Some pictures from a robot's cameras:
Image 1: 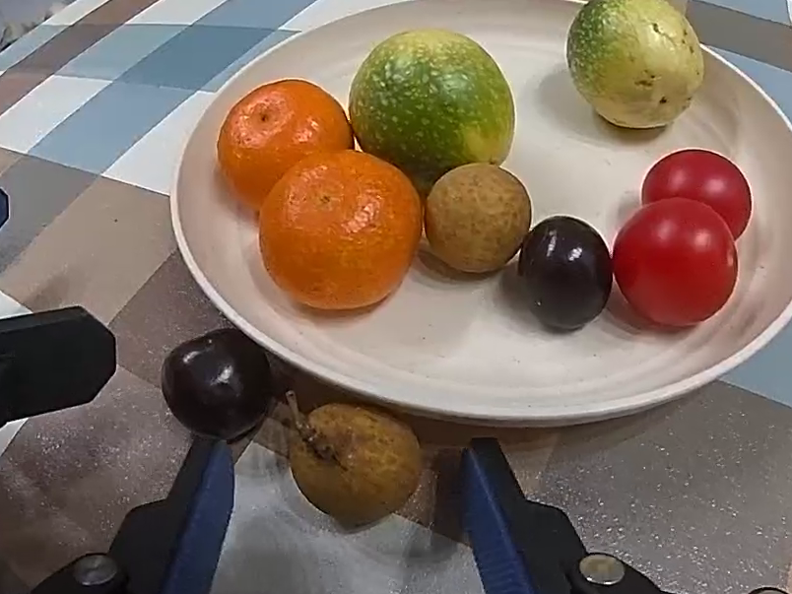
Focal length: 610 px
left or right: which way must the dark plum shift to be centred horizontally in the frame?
right
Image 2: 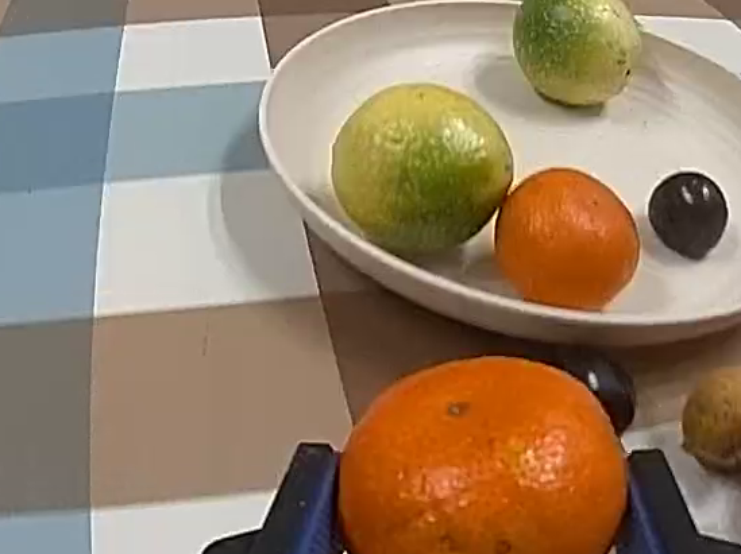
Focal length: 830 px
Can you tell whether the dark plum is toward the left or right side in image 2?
right
